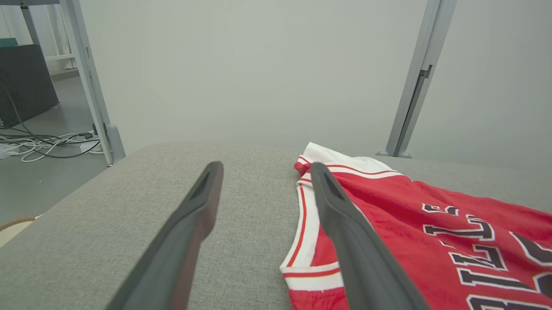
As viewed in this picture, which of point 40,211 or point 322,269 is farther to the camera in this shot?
point 40,211

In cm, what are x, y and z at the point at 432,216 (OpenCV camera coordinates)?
(16.6, 6.6, 24.1)

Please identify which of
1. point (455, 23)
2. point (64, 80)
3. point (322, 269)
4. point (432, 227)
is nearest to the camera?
point (322, 269)

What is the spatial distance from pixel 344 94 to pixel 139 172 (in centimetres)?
54.5

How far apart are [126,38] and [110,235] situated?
672 mm

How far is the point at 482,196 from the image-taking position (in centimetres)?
30.9

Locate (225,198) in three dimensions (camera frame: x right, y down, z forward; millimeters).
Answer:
(-63, 56, 292)

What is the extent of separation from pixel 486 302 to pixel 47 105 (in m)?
2.328

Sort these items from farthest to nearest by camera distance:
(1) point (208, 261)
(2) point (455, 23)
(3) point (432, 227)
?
(2) point (455, 23) → (3) point (432, 227) → (1) point (208, 261)

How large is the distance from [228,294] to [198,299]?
2.4 centimetres

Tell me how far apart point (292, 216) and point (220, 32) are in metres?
0.571

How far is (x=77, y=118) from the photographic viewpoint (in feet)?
4.759

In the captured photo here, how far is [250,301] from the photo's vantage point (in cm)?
18.5

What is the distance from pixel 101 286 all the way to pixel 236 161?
23.9cm

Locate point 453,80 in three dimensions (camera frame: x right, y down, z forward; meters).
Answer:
(0.473, -0.199, 0.598)

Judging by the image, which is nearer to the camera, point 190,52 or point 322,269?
point 322,269

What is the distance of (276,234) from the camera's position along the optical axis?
24.4cm

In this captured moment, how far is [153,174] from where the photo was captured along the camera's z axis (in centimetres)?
34.7

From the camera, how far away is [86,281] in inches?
7.61

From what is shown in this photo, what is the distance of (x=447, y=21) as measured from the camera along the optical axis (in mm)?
540

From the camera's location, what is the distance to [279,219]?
0.862 feet

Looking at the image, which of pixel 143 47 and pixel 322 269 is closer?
pixel 322 269

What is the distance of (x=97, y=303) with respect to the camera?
17.8 centimetres
